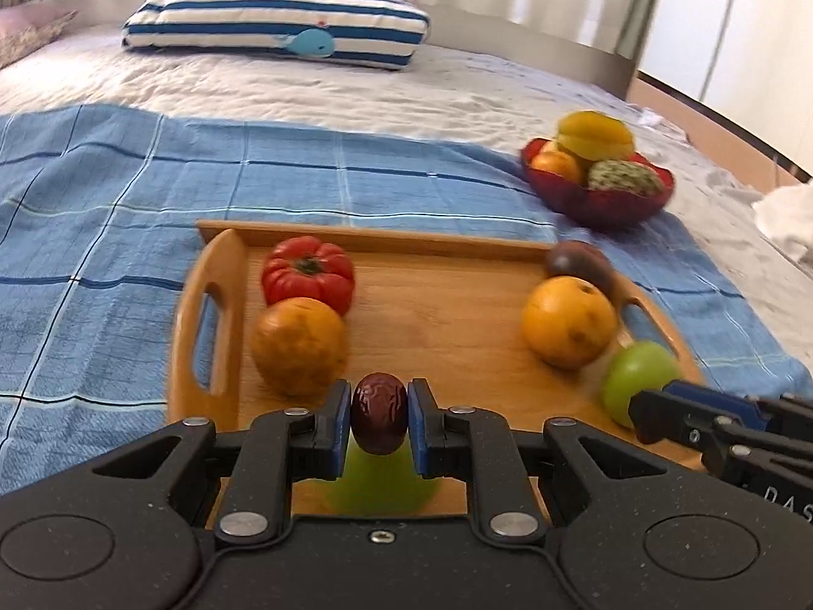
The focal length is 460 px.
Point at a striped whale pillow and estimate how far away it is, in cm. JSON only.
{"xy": [282, 18], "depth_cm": 87.3}
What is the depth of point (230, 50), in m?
0.915
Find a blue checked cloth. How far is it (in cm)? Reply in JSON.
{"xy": [45, 242], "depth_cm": 31.1}
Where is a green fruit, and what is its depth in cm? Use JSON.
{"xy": [642, 364], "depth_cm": 25.6}
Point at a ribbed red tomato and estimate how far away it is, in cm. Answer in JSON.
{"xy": [303, 267], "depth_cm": 28.4}
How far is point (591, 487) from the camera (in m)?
0.066
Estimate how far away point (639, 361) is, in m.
0.258
